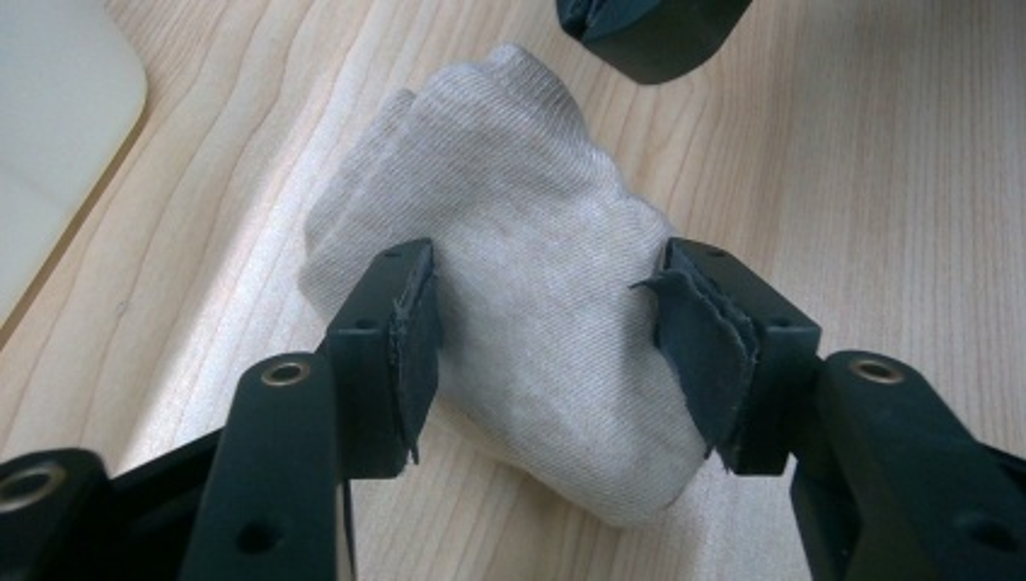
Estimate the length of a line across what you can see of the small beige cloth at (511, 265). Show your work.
Physical size ≈ 8.3 cm
Edges: (367, 131), (702, 443)
Size in pixels = √((702 − 367)² + (443 − 131)²) = 458 px
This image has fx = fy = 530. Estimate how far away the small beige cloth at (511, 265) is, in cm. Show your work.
Distance from the camera = focal length × physical size / size in pixels = 530 × 8.3 / 458 = 9.6 cm
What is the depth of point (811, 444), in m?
0.07
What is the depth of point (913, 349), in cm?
12.3
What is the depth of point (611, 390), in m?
0.09
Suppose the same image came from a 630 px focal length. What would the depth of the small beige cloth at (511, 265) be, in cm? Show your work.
Distance from the camera = focal length × physical size / size in pixels = 630 × 8.3 / 458 = 11.4 cm
